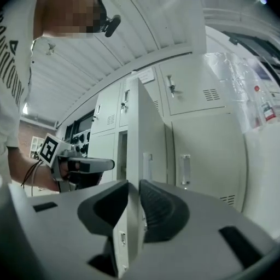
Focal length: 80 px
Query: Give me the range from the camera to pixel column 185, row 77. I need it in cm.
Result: 34.9
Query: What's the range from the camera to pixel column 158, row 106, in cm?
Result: 38.7
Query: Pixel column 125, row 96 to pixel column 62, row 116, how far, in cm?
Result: 401.7
